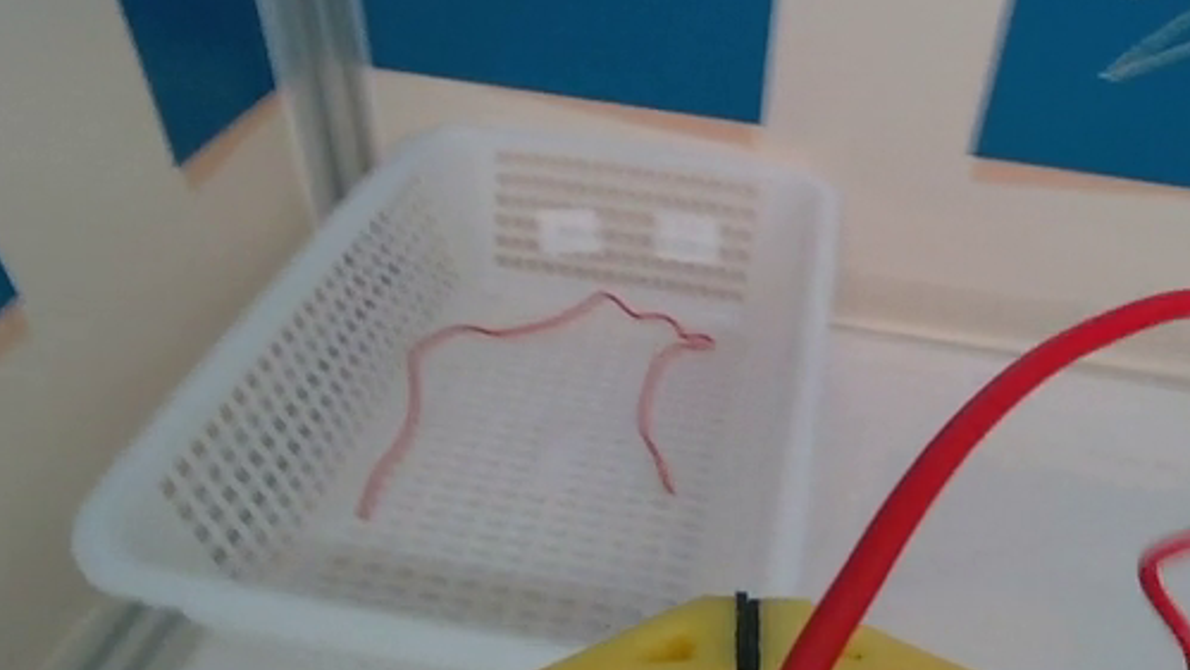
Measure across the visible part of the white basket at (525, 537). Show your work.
True size: about 26.3 cm
Opposite edges: (205, 362), (811, 433)
Apparent size = sqrt((811 - 205)^2 + (433 - 362)^2) = 610 px
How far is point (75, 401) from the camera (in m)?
0.424
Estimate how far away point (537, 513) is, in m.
0.474
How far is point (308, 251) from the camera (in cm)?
47.2
